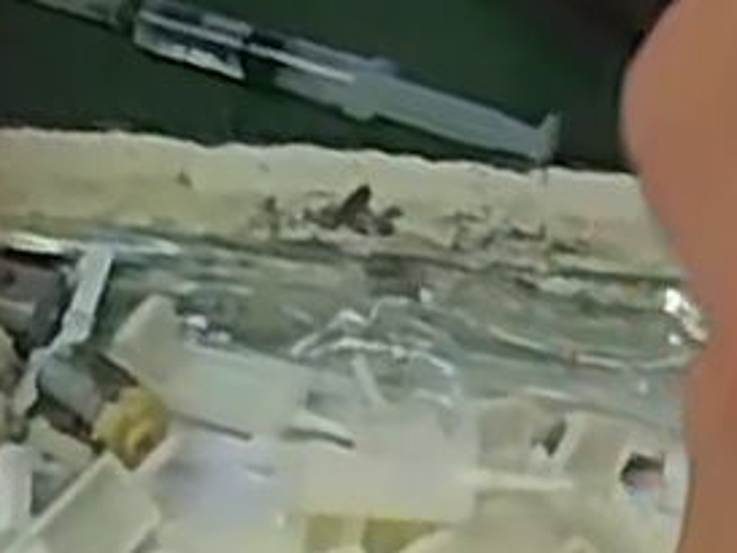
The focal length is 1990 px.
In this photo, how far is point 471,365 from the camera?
44.1cm

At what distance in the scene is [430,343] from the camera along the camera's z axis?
44.2 cm

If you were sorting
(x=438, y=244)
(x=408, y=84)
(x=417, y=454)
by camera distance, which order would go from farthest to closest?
1. (x=408, y=84)
2. (x=438, y=244)
3. (x=417, y=454)

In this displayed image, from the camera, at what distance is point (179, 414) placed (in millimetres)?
431

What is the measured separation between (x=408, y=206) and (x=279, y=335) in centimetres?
4.4

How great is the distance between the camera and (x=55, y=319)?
0.445 m

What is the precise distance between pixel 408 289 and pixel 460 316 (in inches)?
0.52

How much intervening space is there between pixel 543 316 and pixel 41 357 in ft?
0.363

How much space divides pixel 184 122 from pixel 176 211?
2.97 inches

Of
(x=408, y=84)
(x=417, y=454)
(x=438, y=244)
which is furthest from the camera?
(x=408, y=84)

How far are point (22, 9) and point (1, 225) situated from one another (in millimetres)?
110

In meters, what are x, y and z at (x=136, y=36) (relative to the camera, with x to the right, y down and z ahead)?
(-0.062, -0.064, 0.532)

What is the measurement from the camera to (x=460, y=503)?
1.241ft

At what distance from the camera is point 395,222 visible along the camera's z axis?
1.506 ft

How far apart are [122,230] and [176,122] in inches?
3.21

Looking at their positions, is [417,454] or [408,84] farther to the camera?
[408,84]

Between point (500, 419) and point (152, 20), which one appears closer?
point (500, 419)

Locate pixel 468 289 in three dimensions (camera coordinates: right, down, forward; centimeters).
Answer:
(2.2, 0.3, 44.6)

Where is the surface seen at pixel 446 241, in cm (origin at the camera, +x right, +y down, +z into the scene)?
(1.8, -0.8, 45.5)

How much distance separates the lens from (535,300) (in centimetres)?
44.2

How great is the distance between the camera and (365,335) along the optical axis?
0.445 m

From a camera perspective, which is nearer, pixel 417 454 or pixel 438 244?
pixel 417 454

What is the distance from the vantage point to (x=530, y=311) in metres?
0.442
